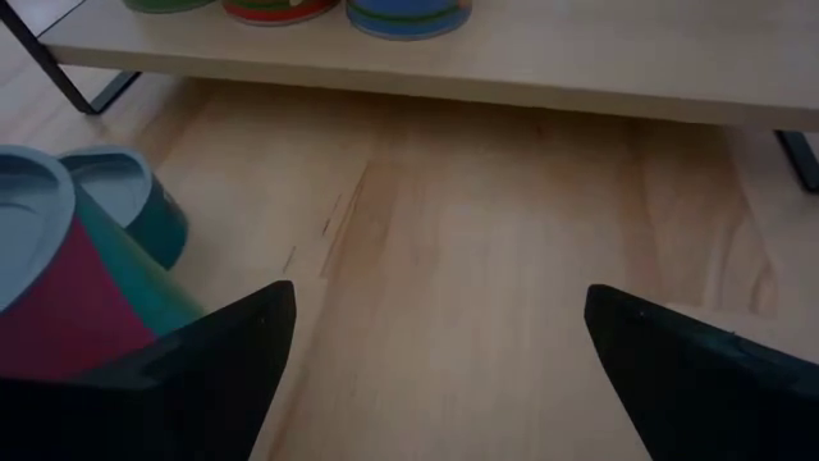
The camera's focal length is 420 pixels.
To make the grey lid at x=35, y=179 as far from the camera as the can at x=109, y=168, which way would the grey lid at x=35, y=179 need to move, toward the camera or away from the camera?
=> away from the camera
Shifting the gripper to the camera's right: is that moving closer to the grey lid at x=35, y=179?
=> no
